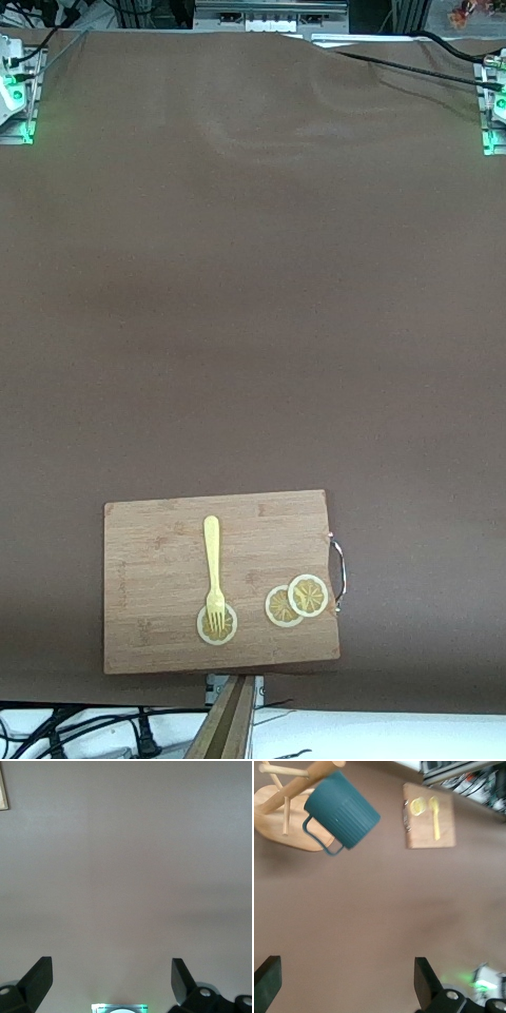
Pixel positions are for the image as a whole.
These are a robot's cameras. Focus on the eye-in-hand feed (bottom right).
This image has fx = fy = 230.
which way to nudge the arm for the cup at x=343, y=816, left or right Left
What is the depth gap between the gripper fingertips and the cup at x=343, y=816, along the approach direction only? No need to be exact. About 0.18 metres
